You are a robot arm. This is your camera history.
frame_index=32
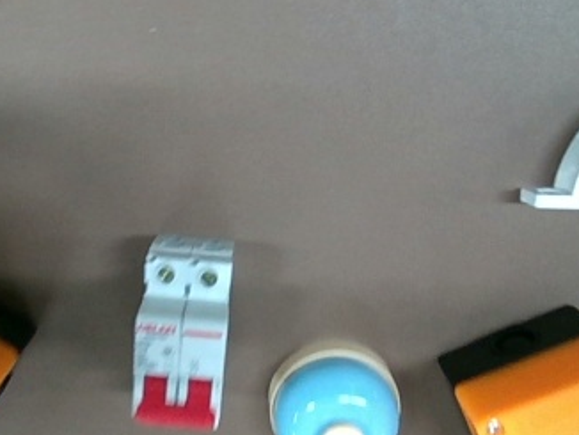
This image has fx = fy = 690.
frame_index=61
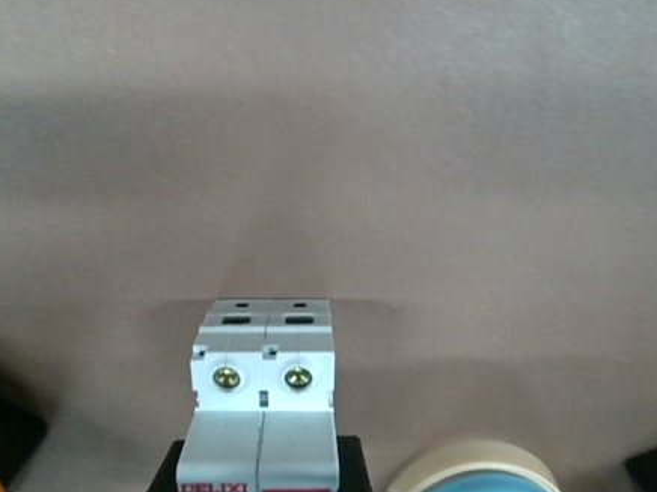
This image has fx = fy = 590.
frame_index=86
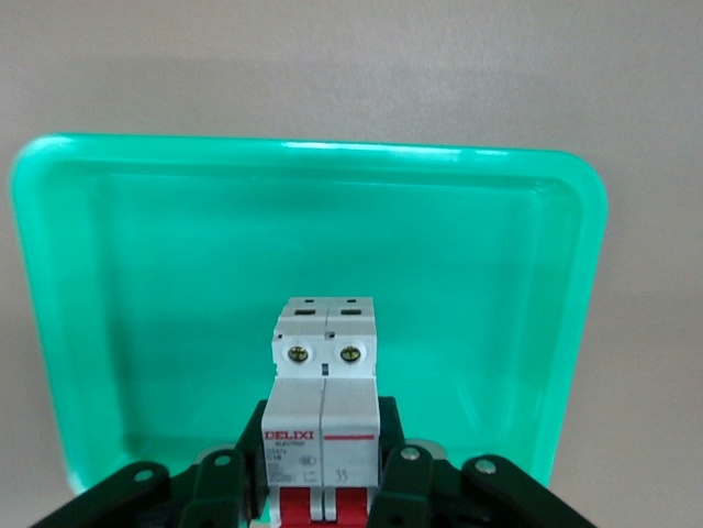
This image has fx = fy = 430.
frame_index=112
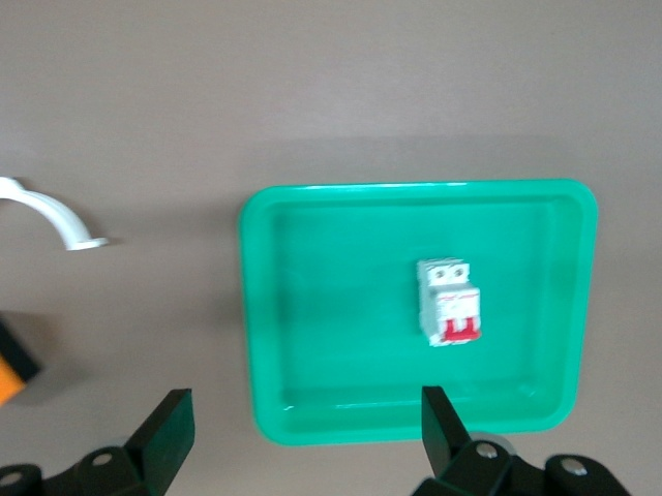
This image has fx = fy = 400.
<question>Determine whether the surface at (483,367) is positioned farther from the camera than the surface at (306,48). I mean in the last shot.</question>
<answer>yes</answer>
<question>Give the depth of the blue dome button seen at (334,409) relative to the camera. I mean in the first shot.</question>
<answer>30.4cm</answer>
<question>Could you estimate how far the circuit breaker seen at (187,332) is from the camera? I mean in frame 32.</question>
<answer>26.3cm</answer>
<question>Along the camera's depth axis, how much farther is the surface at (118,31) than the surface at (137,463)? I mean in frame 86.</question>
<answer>12.3cm</answer>
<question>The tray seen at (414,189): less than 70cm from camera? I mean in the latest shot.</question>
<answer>yes</answer>
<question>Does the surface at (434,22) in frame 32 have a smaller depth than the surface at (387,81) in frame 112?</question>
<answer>yes</answer>
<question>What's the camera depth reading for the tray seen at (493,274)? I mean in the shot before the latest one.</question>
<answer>27.3cm</answer>
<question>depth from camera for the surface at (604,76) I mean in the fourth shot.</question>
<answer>37.2cm</answer>
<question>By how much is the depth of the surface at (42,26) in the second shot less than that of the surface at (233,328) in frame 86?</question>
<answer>12.7cm</answer>
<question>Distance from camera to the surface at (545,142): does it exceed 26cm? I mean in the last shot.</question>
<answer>yes</answer>
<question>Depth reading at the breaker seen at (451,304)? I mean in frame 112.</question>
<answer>33.9cm</answer>
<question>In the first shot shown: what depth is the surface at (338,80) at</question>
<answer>30.7cm</answer>
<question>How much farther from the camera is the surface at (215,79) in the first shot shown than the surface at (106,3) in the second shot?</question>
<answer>14.6cm</answer>
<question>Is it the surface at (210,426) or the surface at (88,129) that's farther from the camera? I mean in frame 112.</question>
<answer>the surface at (210,426)</answer>
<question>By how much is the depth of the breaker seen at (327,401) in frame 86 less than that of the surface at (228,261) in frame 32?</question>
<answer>15.0cm</answer>
